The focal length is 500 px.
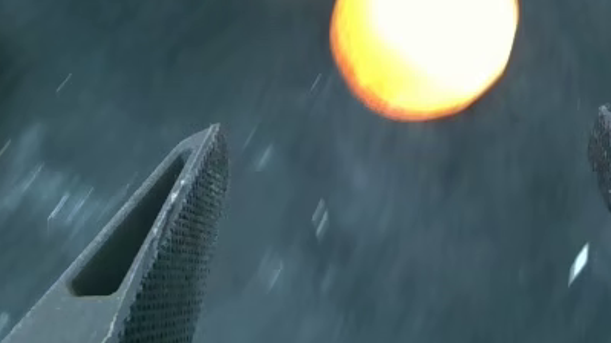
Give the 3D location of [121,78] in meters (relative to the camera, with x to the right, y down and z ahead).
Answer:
(-0.073, -0.037, 0.207)

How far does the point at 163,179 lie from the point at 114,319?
0.101 feet

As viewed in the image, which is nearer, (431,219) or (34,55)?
(34,55)

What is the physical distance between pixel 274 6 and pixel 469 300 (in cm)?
16.7

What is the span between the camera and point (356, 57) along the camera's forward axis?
7.57 inches

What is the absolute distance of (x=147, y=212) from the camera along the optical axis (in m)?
0.092

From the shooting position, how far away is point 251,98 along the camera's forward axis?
0.716 ft

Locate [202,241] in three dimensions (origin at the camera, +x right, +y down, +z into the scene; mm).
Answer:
(-20, 14, 102)

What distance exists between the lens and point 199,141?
0.359ft

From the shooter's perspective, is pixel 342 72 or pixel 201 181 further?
pixel 342 72

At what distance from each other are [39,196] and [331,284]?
0.397ft

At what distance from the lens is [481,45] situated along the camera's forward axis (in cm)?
17.8

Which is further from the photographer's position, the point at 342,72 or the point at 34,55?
the point at 342,72

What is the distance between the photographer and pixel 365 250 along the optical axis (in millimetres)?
227

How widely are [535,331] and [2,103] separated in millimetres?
260

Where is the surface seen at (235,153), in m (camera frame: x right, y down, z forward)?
(-0.029, -0.008, 0.216)

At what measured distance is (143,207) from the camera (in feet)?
0.303

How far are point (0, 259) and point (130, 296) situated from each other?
14.8cm

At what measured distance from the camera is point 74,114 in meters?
0.203

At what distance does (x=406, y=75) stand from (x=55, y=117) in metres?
0.135

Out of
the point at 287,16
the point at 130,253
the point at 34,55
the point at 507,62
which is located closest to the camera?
the point at 130,253

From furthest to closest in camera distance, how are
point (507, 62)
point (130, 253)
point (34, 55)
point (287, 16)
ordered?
point (507, 62)
point (287, 16)
point (34, 55)
point (130, 253)

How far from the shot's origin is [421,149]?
0.234 m
